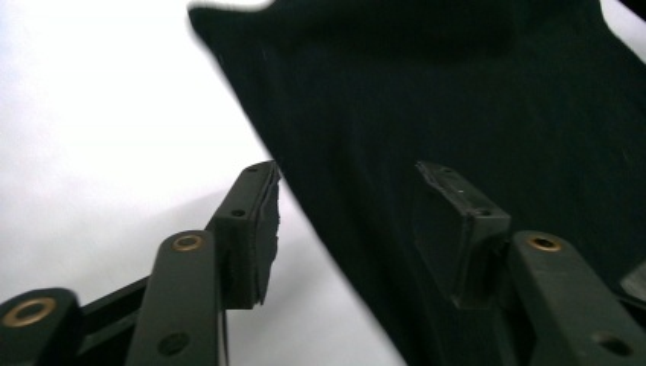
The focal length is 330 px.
Query: Where along the depth axis is the spot at <308, 80>, counting from the camera? (in centimetres)
Result: Around 24 cm.
Query: Distance between the spot at <541, 249> and the spot at <308, 80> please
(in centimetres)
Result: Around 21 cm.
Query: Please determine how far apart the spot at <128, 243> and the spot at <407, 112> are. (in centimetres)
Result: Around 20 cm.
Query: What's the range from the camera to the spot at <197, 266>? (in centimetres)
Result: Around 7 cm.
Query: what depth is the spot at <221, 246> at
(in centimetres)
Result: Around 8 cm.
Query: depth of the spot at <221, 220>
(in centimetres)
Result: Around 8 cm.
Query: Tell me how far into the scene the spot at <407, 112> sits, measured from the camera. (in centimetres)
Result: Around 25 cm.
